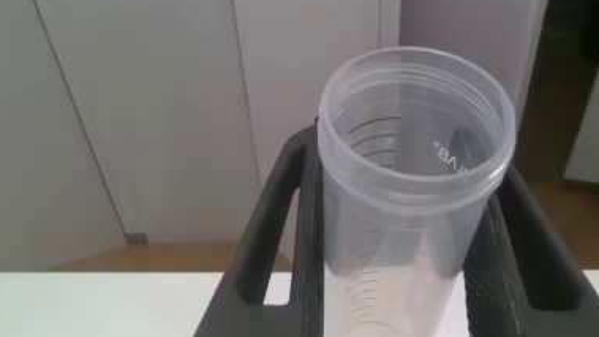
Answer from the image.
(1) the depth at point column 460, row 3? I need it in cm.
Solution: Close to 91.4 cm.
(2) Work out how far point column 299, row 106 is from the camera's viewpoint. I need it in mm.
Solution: It's about 1078 mm away.
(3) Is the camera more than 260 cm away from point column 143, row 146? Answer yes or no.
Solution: No.
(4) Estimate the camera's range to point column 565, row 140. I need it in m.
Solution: Approximately 1.669 m.
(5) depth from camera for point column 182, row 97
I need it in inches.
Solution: Close to 47.0 in.
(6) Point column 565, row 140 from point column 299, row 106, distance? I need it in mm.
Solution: Somewhere around 1079 mm.
